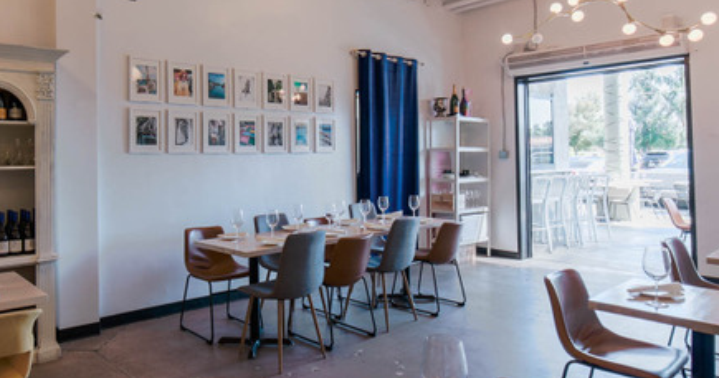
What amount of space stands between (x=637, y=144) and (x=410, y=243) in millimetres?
8367

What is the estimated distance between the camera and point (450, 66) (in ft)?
27.8

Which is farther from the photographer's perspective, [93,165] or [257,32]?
[257,32]

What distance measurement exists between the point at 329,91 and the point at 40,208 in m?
3.85

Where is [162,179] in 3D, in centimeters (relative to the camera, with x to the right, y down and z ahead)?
(-195, -10, 469)

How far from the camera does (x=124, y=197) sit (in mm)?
4397

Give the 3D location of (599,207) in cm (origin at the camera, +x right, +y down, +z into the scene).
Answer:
(467, 31, 1176)

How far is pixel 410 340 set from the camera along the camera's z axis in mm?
4474

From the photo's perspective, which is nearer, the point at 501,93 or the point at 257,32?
the point at 257,32

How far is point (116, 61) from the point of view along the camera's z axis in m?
4.27

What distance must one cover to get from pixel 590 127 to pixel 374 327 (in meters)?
8.54

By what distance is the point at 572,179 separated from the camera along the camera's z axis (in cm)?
924

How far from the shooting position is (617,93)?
1150cm

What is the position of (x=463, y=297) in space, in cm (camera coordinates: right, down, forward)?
(98, 110, 564)

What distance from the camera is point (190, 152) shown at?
16.1 ft

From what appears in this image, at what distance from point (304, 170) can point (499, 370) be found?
312cm

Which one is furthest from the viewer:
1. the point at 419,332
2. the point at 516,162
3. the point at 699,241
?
the point at 516,162

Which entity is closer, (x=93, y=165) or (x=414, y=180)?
(x=93, y=165)

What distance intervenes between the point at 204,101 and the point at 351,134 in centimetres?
235

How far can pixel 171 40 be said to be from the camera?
15.3ft

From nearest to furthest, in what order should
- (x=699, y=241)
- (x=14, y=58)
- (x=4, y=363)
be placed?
1. (x=4, y=363)
2. (x=14, y=58)
3. (x=699, y=241)

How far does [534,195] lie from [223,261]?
580cm

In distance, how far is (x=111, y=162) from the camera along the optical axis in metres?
4.29
